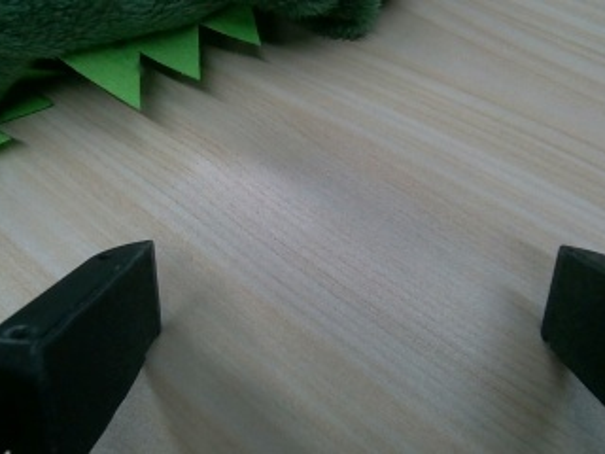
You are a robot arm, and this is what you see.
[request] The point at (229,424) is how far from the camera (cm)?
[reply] Roughly 9.0 cm.
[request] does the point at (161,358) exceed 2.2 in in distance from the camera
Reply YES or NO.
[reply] YES
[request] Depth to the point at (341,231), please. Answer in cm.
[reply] Depth: 11.0 cm.
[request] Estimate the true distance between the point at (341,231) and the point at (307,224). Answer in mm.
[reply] They're about 9 mm apart.
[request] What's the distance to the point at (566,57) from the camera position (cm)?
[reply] The depth is 14.0 cm.
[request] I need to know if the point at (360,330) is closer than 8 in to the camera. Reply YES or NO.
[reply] YES
